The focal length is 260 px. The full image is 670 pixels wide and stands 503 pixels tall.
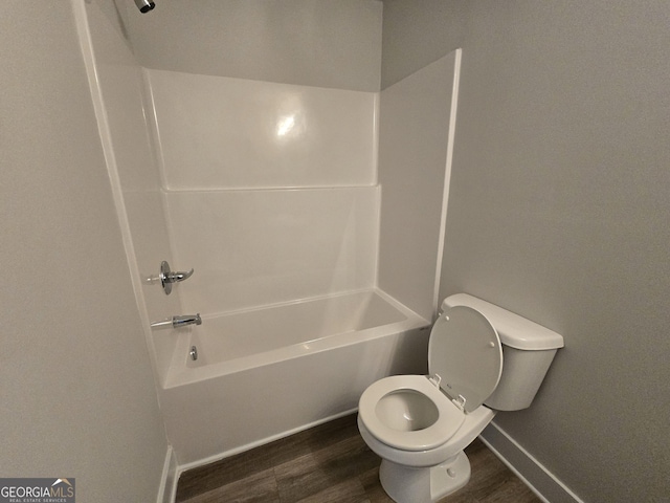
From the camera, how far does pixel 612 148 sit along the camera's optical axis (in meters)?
0.79

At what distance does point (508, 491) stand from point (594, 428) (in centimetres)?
49

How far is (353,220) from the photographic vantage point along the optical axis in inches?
79.2

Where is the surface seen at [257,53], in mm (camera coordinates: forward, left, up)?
(1588, 474, 1198)

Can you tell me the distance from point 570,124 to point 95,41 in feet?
5.01

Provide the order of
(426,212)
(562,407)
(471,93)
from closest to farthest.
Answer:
(562,407)
(471,93)
(426,212)

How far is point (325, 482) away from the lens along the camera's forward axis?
1169mm

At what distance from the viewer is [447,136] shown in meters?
1.32

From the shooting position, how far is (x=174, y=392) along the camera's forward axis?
3.63ft

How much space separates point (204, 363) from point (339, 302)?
999 millimetres

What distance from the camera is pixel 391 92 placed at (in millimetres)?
1755

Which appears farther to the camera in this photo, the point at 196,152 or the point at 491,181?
the point at 196,152

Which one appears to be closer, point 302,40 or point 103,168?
point 103,168

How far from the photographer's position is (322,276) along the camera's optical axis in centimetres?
203

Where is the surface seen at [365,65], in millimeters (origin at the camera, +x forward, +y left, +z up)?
(1815, -214, 1290)

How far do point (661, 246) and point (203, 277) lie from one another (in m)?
2.01

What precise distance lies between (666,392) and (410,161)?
4.53ft

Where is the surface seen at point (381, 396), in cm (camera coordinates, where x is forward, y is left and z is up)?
(111, -20, -62)

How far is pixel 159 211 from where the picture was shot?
56.1 inches

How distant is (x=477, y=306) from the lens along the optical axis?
119 cm

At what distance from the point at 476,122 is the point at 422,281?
890 mm

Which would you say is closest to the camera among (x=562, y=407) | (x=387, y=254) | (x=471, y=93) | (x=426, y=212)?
(x=562, y=407)

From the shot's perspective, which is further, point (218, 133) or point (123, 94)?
point (218, 133)
